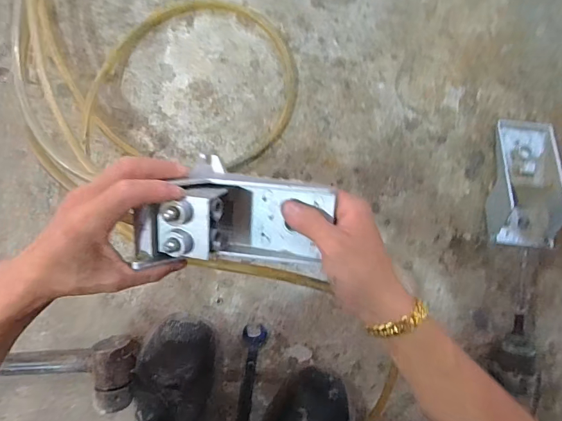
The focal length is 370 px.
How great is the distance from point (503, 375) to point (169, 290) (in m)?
0.44

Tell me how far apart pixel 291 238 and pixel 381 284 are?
0.277 ft

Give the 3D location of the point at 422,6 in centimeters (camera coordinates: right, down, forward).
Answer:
(18.6, -26.7, 49.0)

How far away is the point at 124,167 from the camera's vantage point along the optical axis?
10.50 inches

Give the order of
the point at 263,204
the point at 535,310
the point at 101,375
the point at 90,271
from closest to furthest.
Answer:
the point at 90,271 < the point at 263,204 < the point at 101,375 < the point at 535,310

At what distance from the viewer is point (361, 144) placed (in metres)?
0.50

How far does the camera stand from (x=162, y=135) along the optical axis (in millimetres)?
487

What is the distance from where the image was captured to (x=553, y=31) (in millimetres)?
493

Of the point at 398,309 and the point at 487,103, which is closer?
the point at 398,309

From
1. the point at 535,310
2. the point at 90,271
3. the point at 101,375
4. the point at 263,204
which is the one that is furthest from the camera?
the point at 535,310

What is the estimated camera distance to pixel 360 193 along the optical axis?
497 millimetres

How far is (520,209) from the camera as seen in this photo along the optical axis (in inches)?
19.61

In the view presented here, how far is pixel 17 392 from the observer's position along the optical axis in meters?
0.51

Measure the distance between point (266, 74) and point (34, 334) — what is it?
1.522ft

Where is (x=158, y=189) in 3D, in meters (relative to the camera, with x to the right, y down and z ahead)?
(-0.087, -0.015, 0.264)

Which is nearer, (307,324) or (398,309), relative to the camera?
(398,309)

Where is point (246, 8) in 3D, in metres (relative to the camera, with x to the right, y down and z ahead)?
(-0.045, -0.261, 0.482)

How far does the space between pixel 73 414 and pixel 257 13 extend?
0.59 meters

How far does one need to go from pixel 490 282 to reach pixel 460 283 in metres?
0.04

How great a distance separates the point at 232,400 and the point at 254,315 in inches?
4.79

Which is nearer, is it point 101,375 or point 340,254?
point 340,254

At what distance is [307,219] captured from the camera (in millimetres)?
293

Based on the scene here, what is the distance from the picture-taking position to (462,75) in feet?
1.62
